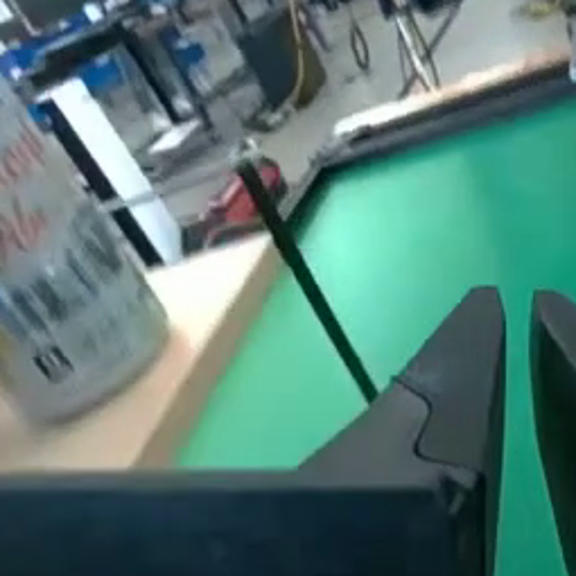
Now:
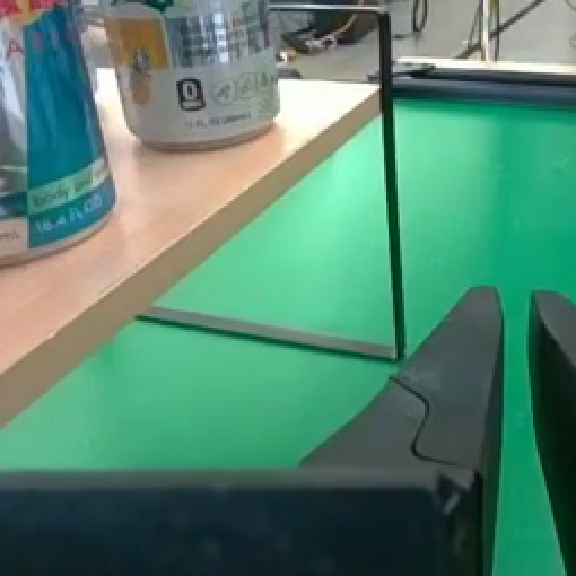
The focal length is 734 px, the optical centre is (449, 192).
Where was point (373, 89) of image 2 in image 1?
[265, 241]
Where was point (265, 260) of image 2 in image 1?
[262, 415]
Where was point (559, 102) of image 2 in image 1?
[501, 112]
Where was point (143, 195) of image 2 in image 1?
hidden
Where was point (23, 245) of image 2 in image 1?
out of view
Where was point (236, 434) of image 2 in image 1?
out of view
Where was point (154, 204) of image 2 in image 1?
hidden
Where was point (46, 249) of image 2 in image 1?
out of view
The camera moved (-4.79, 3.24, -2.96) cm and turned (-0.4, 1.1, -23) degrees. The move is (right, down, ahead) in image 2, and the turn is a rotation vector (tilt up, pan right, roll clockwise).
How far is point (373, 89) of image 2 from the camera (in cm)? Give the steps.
In image 1: (265, 241)
Lens distortion: small
Without the rotation = (265, 241) rotated by (0.4, -1.1, 23) degrees = (247, 157)
Disparity in x = 247 - 373 = -126 px
Pixels from centre = 247 - 449 = -202 px
Depth = (focal length * move right - pixels from centre * move ahead) / disparity = (734 * (-4.79) - (-202) * (-2.96)) / (-126) = (-3515.86 - 597.92) / (-126) = -4113.78 / (-126) = 32.6 cm
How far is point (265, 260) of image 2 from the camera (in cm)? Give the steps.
In image 1: (262, 415)
Lens distortion: small
Without the rotation = (262, 415) rotated by (0.4, -1.1, 23) degrees = (176, 317)
Disparity in x = 176 - 265 = -89 px
Pixels from centre = 176 - 449 = -273 px
Depth = (focal length * move right - pixels from centre * move ahead) / disparity = (734 * (-4.79) - (-273) * (-2.96)) / (-89) = (-3515.86 - 808.08) / (-89) = -4323.94 / (-89) = 48.6 cm
